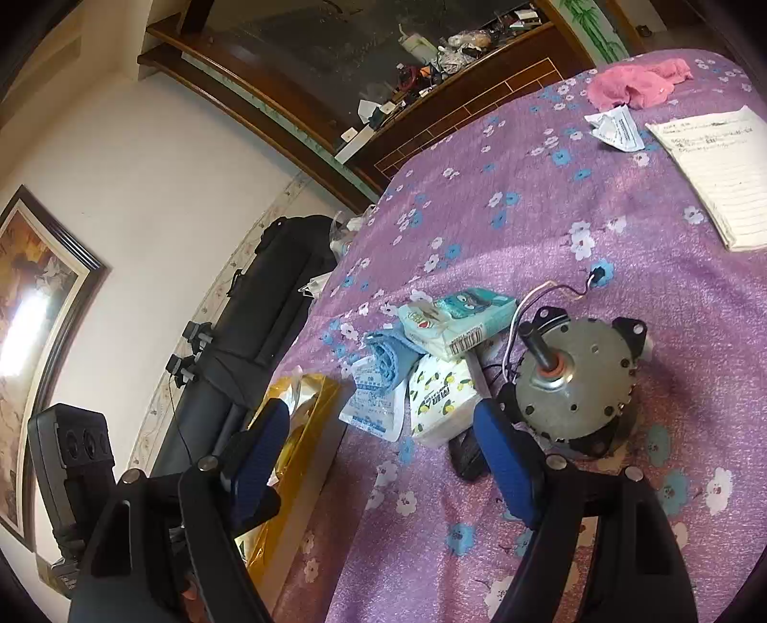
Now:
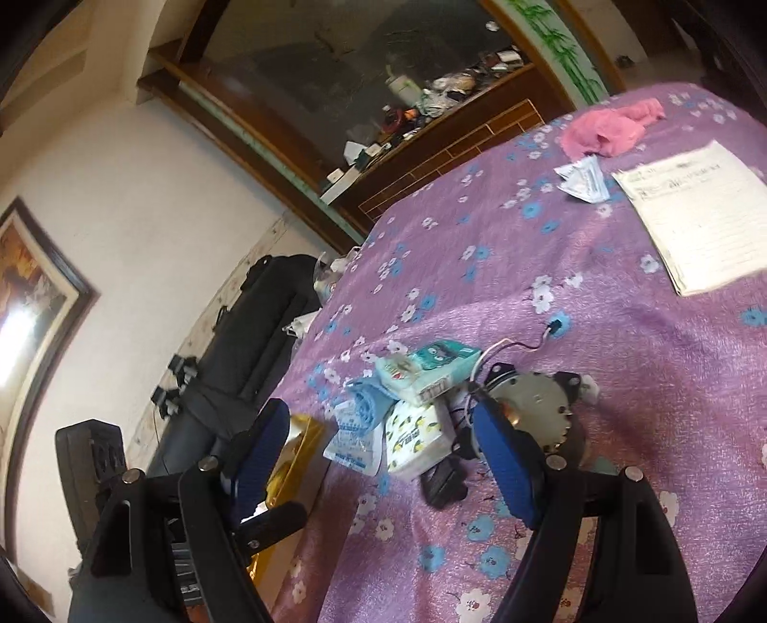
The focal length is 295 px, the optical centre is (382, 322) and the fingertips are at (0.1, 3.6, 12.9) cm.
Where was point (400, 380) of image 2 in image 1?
[427, 329]
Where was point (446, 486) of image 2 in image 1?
[480, 455]
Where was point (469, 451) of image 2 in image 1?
[514, 412]
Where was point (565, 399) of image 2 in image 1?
[628, 351]
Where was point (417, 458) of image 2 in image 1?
[446, 421]
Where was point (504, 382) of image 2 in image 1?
[553, 329]
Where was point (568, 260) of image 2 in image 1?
[607, 206]
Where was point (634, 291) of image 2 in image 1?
[683, 239]
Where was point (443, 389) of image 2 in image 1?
[476, 341]
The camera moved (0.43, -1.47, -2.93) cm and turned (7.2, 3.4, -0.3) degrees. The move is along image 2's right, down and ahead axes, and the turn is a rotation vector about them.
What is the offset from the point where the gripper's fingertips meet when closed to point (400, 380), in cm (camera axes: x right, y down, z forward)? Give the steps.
In image 1: (427, 329)
Lens distortion: small
Corrected for the turn = (427, 329) rotated by (-7.2, -3.4, 0.3) degrees = (409, 366)
Parallax in y = 366 − 380 = -14 px
Pixels from centre = 366 − 322 = 44 px
Depth = (focal length × move down − pixels from centre × move ahead) ÷ parallax = (295 × (-1.47) − 44 × (-2.93)) ÷ (-14) = (-433.65 − (-128.92)) ÷ (-14) = -304.73 ÷ (-14) = 21.8 cm
Right of the camera = (x − centre x) × depth ÷ focal length = (400 − 382) × 21.8 ÷ 295 = 1.3 cm
Down from the camera = (y − centre y) × depth ÷ focal length = (380 − 322) × 21.8 ÷ 295 = 4.3 cm
Offset = (right, down, depth) − fingertips = (1.3, 4.3, 21.8) − (0.1, 3.6, 12.9) = (1.2, 0.7, 8.9) cm
Would the fingertips close on that exact spot? no
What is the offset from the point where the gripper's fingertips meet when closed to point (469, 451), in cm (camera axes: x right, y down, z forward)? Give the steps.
In image 1: (514, 412)
Lens distortion: too large to triangulate
Depth ≈ 14.3 cm
Right of the camera ≈ 4.7 cm
Down from the camera ≈ 6.9 cm
Offset = (right, down, depth) − fingertips = (4.7, 6.9, 14.3) − (0.1, 3.6, 12.9) = (4.6, 3.3, 1.4) cm
Would the fingertips close on that exact spot? no
